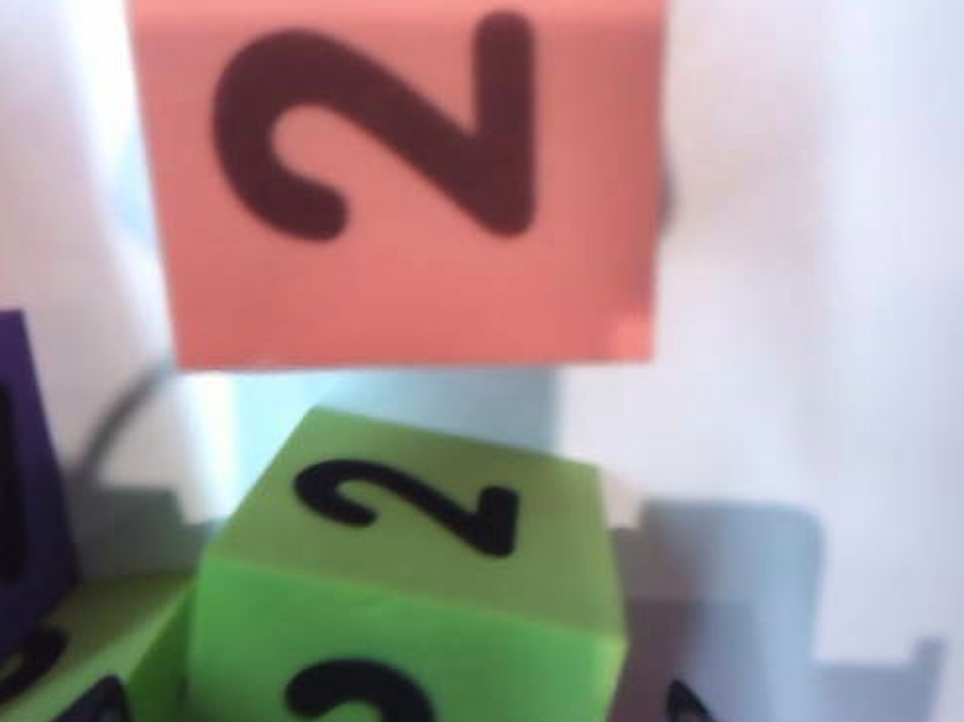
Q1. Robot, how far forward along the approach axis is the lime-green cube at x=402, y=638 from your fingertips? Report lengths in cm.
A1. 0.9 centimetres

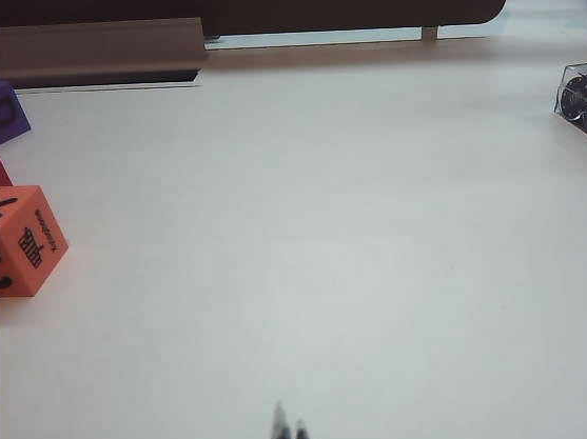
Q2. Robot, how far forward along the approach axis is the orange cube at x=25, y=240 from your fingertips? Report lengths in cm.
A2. 18.9 centimetres

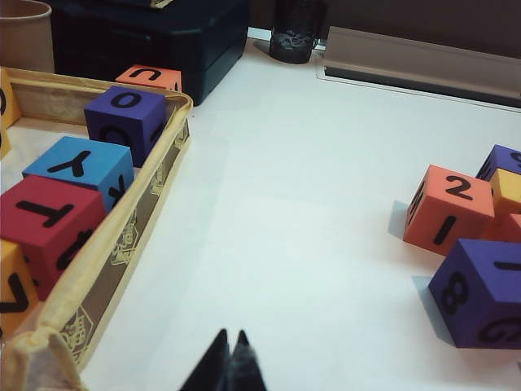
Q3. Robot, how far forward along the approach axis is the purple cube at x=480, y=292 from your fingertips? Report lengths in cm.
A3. 10.1 centimetres

